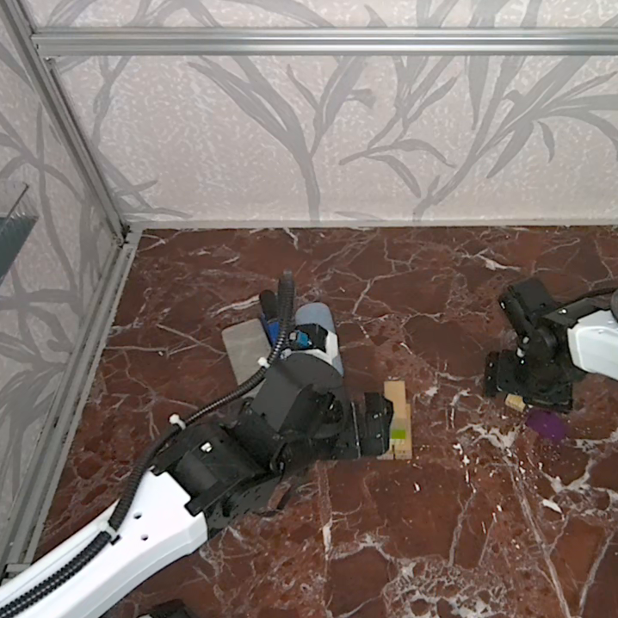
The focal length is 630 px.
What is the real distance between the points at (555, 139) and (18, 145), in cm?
88.6
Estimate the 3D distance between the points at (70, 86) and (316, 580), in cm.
85.7
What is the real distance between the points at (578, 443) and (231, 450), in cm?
59.8
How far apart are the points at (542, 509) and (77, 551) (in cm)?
62.7
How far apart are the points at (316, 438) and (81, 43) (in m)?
0.729
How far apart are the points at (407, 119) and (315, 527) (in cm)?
67.7
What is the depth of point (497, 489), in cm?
90.9
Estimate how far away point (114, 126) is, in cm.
110.0
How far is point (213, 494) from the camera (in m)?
0.504
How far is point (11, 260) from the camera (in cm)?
75.5
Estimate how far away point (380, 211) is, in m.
1.261
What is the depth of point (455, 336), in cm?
108.2
